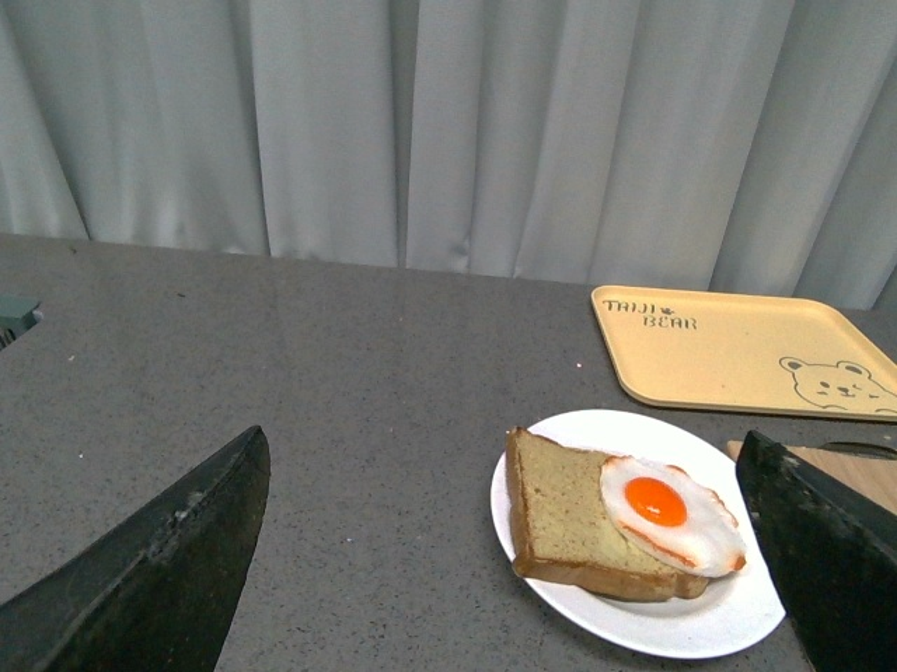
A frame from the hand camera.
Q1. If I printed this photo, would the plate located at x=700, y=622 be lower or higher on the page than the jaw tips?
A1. Lower.

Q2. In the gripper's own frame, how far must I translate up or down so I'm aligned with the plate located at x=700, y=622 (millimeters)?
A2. 244 millimeters down.

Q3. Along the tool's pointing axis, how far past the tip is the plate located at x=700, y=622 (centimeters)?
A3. Approximately 12.6 centimeters.

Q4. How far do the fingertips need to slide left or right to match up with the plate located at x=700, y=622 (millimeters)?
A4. 141 millimeters right.

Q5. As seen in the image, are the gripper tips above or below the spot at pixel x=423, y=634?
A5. Above.

